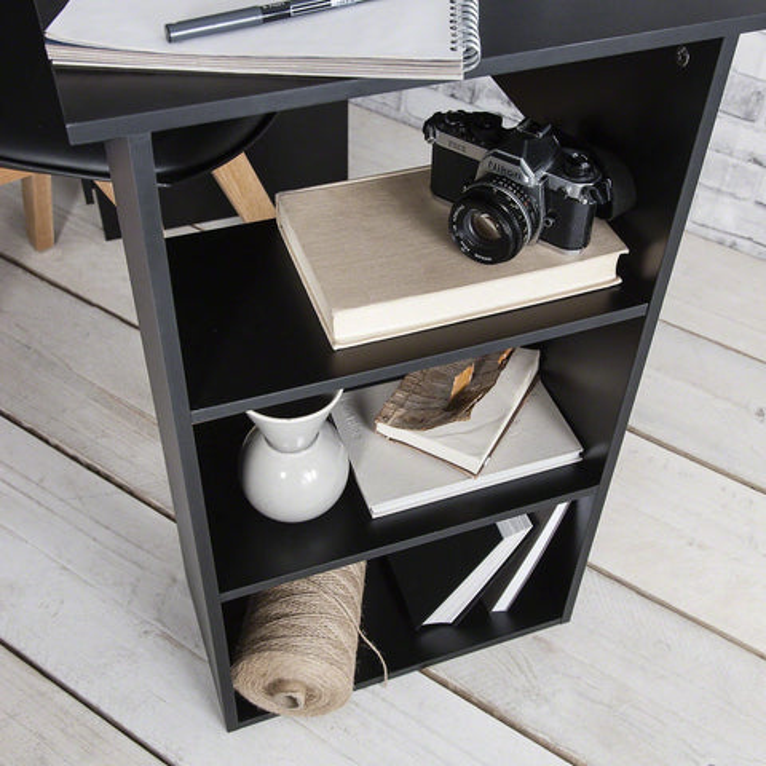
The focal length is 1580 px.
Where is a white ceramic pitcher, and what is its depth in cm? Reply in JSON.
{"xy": [294, 465], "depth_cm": 124.6}
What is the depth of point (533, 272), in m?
1.141
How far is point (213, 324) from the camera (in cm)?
114.8
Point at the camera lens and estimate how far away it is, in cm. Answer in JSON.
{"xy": [493, 219], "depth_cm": 110.7}
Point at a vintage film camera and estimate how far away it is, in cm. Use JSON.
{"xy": [517, 185], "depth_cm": 111.1}
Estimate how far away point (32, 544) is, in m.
1.541
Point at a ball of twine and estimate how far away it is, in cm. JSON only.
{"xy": [302, 643], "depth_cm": 132.0}
